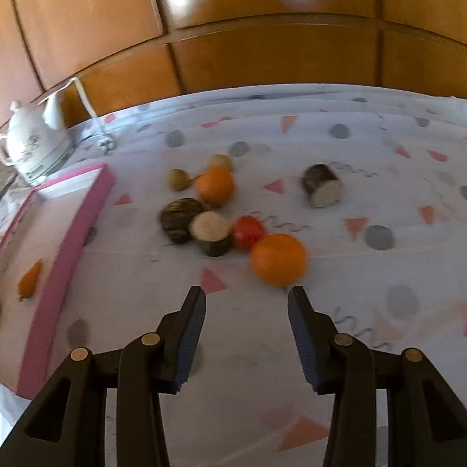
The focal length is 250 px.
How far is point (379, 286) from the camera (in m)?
0.164
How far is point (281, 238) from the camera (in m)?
0.172
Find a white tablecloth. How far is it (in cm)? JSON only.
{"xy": [431, 188], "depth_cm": 22.0}
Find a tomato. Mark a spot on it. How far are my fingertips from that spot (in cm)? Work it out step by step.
Where the fingertips would meet: at (247, 293), depth: about 12.9 cm
Tomato: at (248, 230), depth: about 19.3 cm
Ahead = object depth - fingertip depth = 19.3 - 12.9 = 6.4 cm
Right of the fingertips: about 0.1 cm
Down from the fingertips: about -3.3 cm
Straight-line distance = sqrt(ahead^2 + right^2 + down^2) = sqrt(6.4^2 + 0.1^2 + (-3.3)^2) = 7.2 cm
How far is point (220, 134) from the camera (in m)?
0.316
